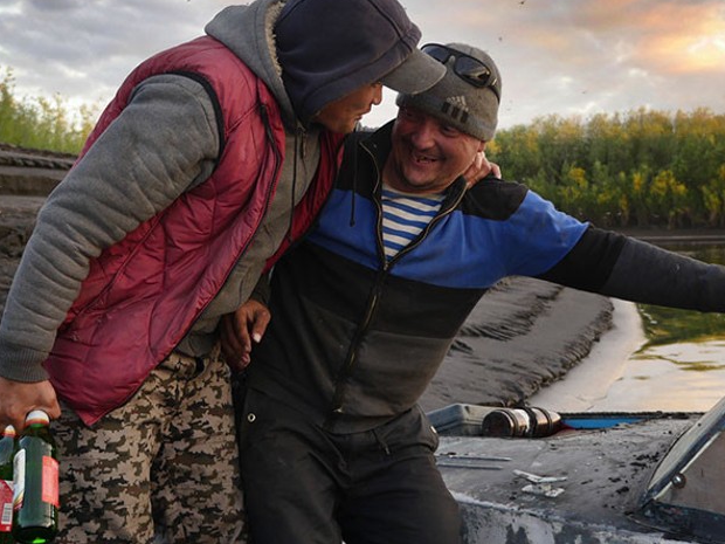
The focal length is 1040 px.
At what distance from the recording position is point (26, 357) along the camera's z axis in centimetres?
216

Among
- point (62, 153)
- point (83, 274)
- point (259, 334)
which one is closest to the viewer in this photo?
point (83, 274)

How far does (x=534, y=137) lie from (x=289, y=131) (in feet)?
81.5

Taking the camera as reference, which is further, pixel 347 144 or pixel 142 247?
pixel 347 144

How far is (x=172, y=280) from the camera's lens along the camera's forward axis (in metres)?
2.37

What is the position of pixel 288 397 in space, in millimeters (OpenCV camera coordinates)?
(-202, 340, 2819)

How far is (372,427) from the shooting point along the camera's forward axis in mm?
2890

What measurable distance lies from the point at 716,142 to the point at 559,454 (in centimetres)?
2238

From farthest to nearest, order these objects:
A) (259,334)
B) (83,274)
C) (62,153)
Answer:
(62,153) > (259,334) > (83,274)

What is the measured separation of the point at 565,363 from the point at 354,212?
20.5 ft

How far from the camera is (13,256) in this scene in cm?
663

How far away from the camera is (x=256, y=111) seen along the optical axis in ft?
7.60

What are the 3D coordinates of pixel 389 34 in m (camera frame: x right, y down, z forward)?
(0.06, -0.54, 2.38)

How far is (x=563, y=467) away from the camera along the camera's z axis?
3131 millimetres

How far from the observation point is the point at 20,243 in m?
6.86

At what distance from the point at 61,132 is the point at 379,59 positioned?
12757mm

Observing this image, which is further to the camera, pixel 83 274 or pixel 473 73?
pixel 473 73

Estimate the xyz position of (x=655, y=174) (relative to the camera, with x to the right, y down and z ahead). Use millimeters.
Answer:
(6768, -2244, 24026)

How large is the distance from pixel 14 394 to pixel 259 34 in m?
0.97

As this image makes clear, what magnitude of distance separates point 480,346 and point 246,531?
5.72 m

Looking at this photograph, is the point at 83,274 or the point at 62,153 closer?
the point at 83,274

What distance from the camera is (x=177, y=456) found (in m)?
2.60

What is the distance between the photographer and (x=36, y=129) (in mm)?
13550
